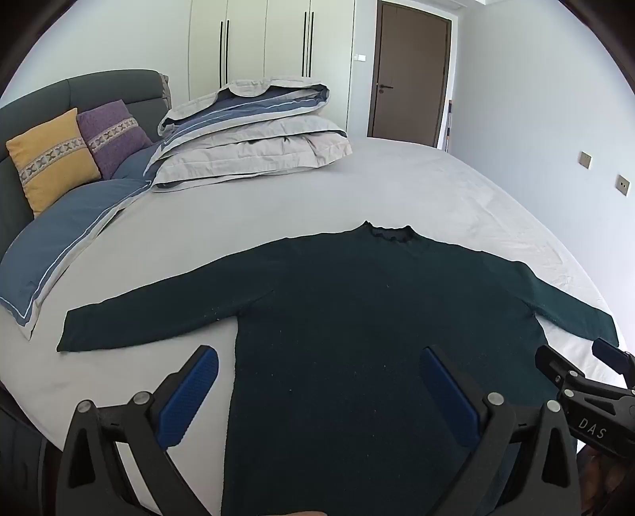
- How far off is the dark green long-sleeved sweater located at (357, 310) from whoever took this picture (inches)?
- Somewhere near 12.6 in.
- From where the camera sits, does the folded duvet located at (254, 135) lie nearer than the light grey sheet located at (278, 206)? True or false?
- false
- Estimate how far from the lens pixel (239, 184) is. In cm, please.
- Around 68.4 cm.
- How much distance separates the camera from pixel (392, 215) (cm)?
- Somewhere near 54.9 cm.
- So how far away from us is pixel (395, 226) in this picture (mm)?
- 513 mm from the camera.
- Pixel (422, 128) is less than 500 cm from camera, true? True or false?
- true
